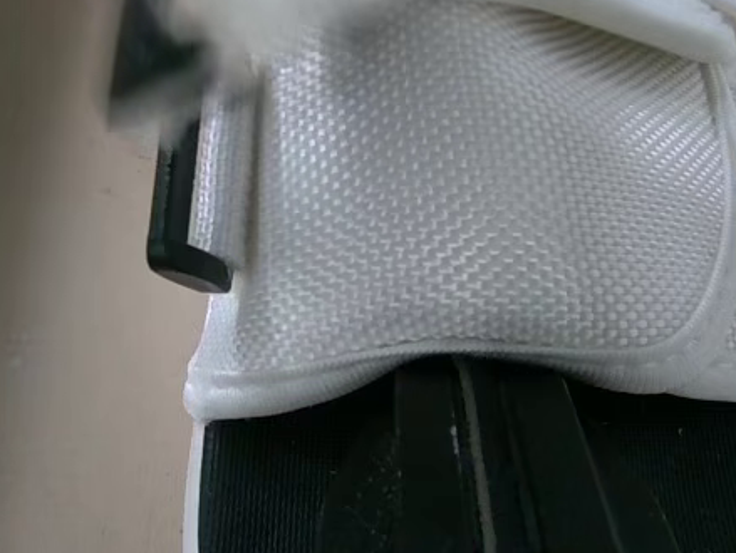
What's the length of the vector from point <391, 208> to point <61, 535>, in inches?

about 3.0 in

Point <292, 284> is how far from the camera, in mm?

about 74 mm

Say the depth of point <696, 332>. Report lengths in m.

about 0.076 m

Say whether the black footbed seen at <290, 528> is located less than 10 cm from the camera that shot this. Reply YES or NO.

YES

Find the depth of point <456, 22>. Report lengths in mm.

about 73 mm

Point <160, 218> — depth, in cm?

about 6.9 cm

